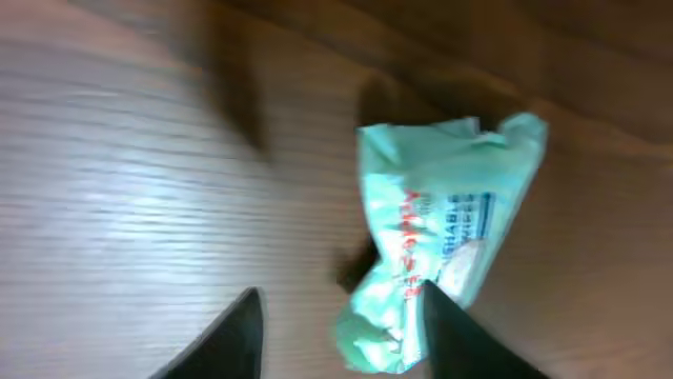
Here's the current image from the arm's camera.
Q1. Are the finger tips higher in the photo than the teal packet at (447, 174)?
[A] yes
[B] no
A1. B

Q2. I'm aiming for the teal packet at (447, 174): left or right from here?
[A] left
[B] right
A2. B

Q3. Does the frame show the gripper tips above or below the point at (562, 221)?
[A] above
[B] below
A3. B

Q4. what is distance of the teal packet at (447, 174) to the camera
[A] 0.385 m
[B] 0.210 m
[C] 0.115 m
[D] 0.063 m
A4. C

